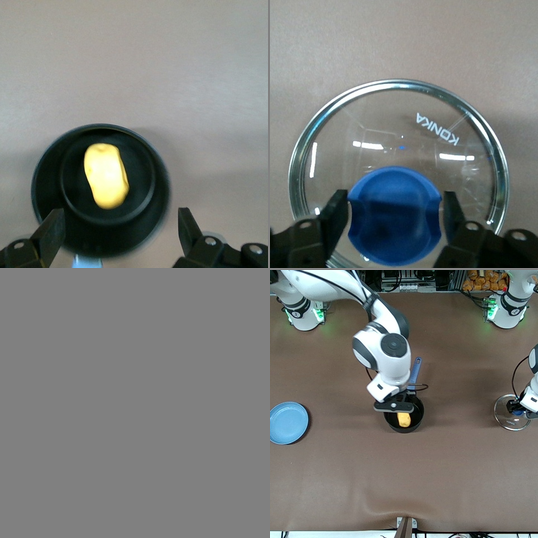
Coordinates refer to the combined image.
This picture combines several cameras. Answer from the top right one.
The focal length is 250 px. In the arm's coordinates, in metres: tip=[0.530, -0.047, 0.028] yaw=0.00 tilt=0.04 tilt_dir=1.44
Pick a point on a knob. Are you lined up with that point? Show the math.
Knob: at (394, 221)
Spot straight below the gripper: (395, 211)
Error right in the picture: about 0.001 m
Error up in the picture: about 0.001 m
Picture right, in the arm's axes = (cos(yaw), sin(yaw)) = (cos(0.00), sin(0.00)) = (1.000, 0.000)
Picture up, in the arm's axes = (-sin(yaw), cos(yaw)) = (0.000, 1.000)
Move = error right * picture right + error up * picture up = 0.001 * (1.000, 0.000) + 0.001 * (0.000, 1.000) = (0.001, 0.001) m
New position = tip + move = (0.530, -0.047) + (0.001, 0.001) = (0.531, -0.046) m
Distance to move = sqrt(0.001^2 + 0.001^2) = 0.001 m
Lined up (within 0.02 m)? 0.001 < 0.02, so yes
